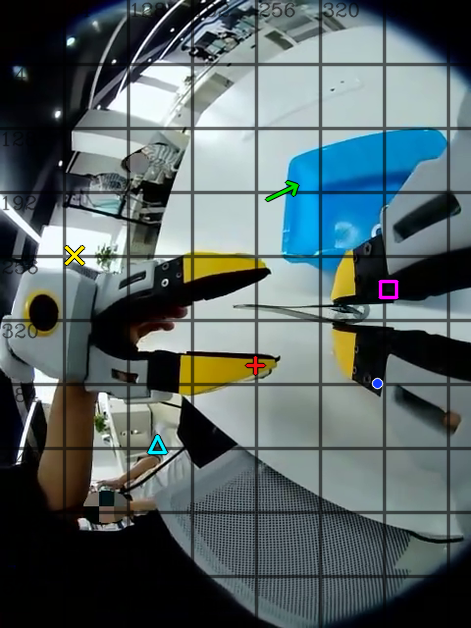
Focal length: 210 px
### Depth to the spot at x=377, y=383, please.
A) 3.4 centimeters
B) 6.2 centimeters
B

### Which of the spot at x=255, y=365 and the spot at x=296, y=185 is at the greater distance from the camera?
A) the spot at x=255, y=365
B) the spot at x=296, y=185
B

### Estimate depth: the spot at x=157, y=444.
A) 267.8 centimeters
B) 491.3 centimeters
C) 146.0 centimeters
A

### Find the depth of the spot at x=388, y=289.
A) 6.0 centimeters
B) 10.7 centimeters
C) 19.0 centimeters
A

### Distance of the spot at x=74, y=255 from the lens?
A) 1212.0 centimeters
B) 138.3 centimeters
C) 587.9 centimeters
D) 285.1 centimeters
D

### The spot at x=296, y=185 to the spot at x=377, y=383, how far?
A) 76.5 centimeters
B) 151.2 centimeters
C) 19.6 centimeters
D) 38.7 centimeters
C

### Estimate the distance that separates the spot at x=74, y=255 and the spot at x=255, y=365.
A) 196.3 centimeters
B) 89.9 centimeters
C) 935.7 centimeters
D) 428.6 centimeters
D

